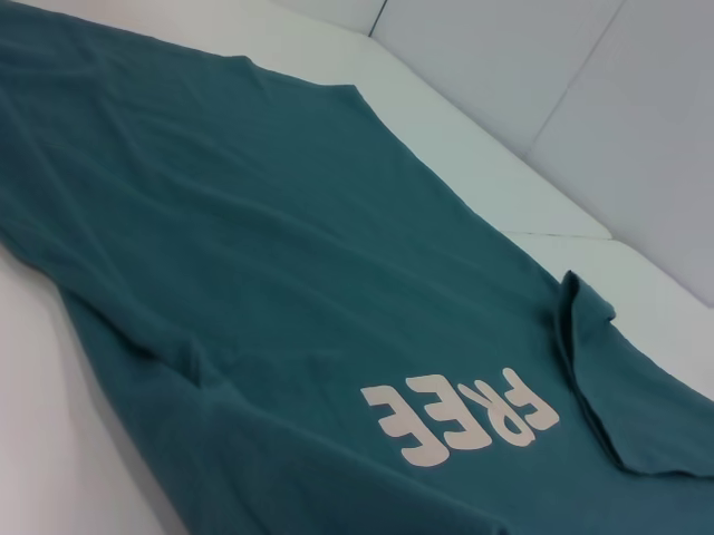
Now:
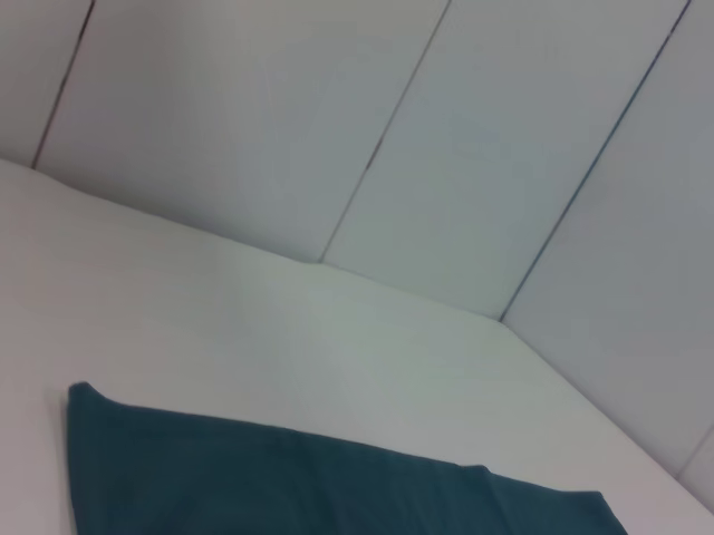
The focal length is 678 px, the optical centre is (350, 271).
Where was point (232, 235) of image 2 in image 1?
out of view
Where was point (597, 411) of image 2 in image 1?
[457, 110]
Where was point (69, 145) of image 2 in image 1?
out of view
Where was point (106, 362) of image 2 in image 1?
out of view
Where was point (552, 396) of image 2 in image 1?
[416, 96]
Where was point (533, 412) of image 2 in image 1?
[397, 106]
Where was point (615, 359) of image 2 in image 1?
[474, 59]
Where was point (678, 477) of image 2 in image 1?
[524, 158]
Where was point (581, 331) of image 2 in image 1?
[444, 36]
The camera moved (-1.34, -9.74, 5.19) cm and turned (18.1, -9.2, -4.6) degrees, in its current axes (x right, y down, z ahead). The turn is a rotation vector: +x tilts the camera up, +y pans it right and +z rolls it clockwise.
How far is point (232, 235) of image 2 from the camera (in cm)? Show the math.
Same point in image 1: out of view, so can't triangulate
Estimated depth ~ 91.2 cm
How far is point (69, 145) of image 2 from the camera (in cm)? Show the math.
Same point in image 1: out of view, so can't triangulate
Estimated depth ~ 78.7 cm
